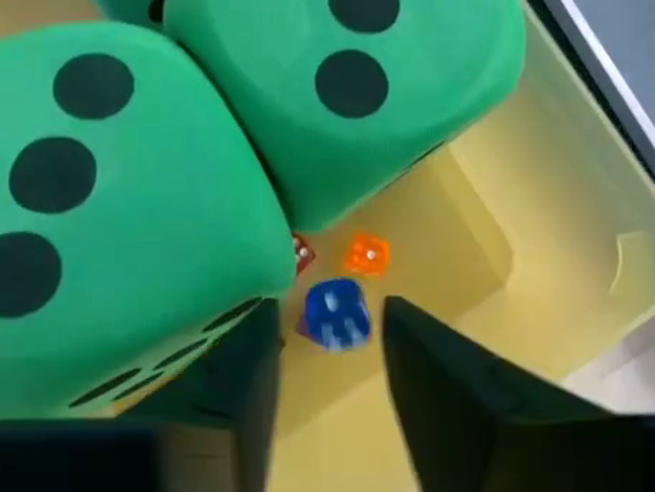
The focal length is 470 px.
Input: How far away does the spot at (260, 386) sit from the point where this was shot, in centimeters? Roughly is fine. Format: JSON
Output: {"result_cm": 8}
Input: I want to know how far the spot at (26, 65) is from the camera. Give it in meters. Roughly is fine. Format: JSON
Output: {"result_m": 0.10}
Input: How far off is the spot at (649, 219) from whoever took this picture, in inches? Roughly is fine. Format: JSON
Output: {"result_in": 8}
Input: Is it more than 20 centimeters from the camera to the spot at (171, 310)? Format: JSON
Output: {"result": false}
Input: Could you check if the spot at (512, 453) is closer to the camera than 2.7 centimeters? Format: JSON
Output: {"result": false}
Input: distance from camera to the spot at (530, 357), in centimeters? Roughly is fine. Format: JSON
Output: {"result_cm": 19}
